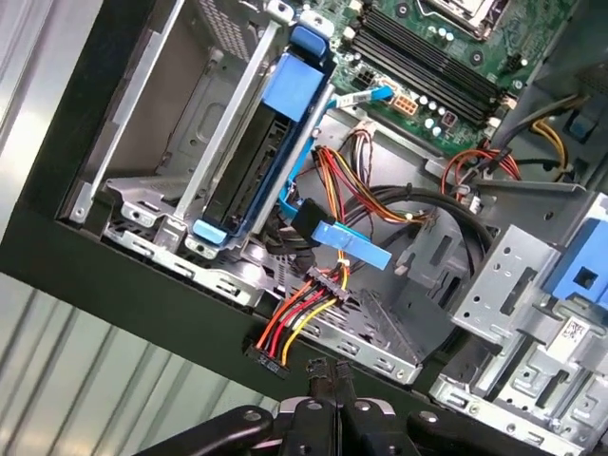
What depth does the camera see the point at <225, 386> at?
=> ~381 mm.
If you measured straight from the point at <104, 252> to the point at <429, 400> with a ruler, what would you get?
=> ~185 mm.
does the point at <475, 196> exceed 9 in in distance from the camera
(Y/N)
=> Y.
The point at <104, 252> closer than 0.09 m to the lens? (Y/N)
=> N.
